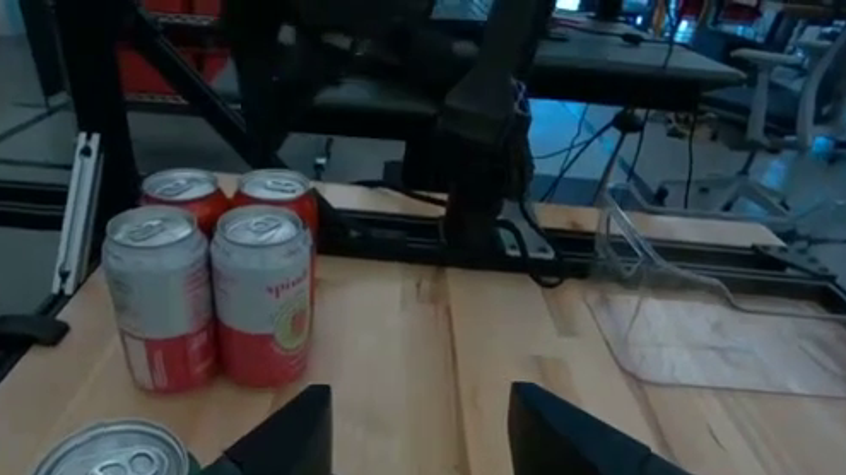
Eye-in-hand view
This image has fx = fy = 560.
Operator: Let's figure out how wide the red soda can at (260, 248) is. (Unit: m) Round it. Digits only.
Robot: 0.06
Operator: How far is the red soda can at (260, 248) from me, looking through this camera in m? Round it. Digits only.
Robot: 0.35
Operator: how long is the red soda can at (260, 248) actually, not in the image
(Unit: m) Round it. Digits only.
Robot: 0.13
